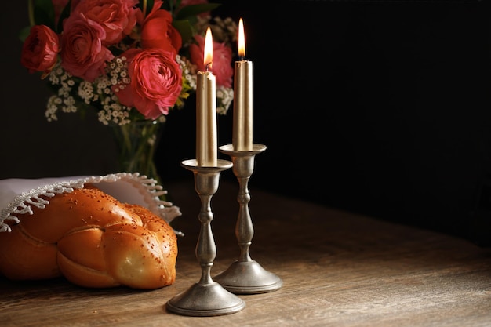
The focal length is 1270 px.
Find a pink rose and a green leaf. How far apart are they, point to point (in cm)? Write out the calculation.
Pink rose: pixel (150, 81), depth ≈ 133.2 cm
Green leaf: pixel (195, 10), depth ≈ 142.5 cm
Gap across the image ≈ 9.6 cm
Depth gap = 142.5 - 133.2 = 9.3 cm
Straight-line distance = √(gap across the image² + depth gap²) = √(9.6² + 9.3²) = 13.4 cm
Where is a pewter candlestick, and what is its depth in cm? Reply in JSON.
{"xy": [206, 253], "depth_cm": 116.8}
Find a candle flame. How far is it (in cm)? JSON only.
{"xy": [209, 49], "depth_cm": 114.7}
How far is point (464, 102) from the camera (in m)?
1.489
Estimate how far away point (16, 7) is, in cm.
169.7
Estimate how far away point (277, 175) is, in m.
1.817
